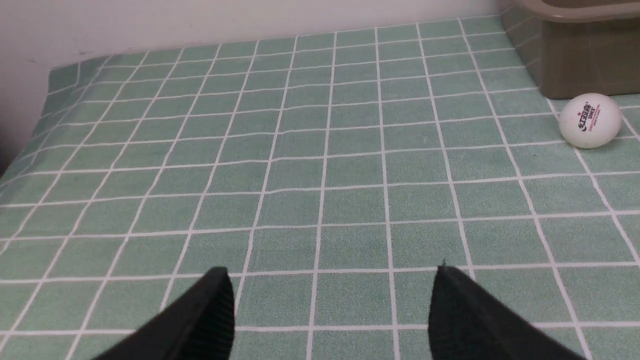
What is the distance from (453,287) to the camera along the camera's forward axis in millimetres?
101

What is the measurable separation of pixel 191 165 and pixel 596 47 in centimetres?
34.6

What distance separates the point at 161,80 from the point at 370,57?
0.795 feet

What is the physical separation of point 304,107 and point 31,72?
425mm

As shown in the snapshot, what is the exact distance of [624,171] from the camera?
331 mm

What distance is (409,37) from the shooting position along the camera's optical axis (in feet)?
1.74

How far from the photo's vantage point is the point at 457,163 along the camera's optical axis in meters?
0.36

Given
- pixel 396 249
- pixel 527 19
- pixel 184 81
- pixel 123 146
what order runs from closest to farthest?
1. pixel 396 249
2. pixel 527 19
3. pixel 123 146
4. pixel 184 81

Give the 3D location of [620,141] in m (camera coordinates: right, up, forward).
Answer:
(0.234, 0.035, 0.354)

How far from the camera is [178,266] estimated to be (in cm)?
31.8

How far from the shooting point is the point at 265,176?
378 millimetres

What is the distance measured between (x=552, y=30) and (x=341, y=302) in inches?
10.12

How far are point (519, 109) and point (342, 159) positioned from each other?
0.542 ft

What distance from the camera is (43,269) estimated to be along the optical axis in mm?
331

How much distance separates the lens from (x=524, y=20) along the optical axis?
1.332ft

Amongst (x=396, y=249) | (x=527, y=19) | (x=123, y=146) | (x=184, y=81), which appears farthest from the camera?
(x=184, y=81)

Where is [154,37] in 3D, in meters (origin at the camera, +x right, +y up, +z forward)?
(-0.214, 0.191, 0.582)

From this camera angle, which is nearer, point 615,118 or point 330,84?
point 615,118

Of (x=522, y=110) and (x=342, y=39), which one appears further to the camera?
(x=342, y=39)

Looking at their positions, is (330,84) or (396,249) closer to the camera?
(396,249)

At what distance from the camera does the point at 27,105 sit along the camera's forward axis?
66.0 centimetres

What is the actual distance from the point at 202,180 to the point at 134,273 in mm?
99

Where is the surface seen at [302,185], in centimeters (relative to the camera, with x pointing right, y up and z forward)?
(-1.5, 0.1, 36.4)
